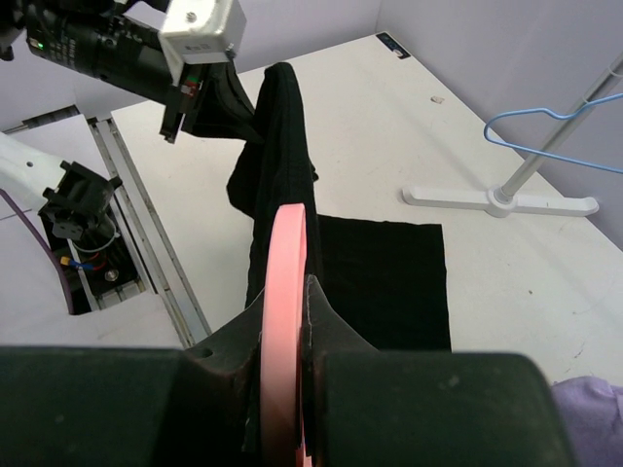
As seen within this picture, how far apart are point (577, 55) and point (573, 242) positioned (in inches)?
12.71

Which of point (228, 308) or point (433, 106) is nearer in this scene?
point (228, 308)

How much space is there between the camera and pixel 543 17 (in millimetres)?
661

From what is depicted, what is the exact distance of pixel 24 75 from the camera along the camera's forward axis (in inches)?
26.02

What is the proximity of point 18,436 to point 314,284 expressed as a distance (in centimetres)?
9.9

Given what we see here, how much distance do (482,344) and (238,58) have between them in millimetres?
771

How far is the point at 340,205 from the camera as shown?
0.690 metres

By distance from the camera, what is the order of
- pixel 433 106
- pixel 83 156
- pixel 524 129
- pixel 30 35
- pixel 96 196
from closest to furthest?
pixel 30 35
pixel 96 196
pixel 83 156
pixel 524 129
pixel 433 106

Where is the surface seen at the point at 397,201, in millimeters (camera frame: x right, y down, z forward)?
(159, -69, 706)

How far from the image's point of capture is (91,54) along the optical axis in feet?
0.961

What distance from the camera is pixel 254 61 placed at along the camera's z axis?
89.4 centimetres

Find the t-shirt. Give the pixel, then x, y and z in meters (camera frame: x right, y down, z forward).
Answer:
(384, 282), at (0.118, 0.070, 0.614)

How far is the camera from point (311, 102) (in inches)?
32.48

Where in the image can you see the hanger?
[288,292]

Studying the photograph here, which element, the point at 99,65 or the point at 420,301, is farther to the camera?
the point at 420,301

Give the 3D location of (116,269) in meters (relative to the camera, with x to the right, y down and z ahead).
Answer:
(-0.301, 0.047, 0.584)

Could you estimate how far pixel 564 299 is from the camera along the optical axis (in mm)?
629

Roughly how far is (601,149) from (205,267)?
0.714m

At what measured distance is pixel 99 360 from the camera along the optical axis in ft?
0.111
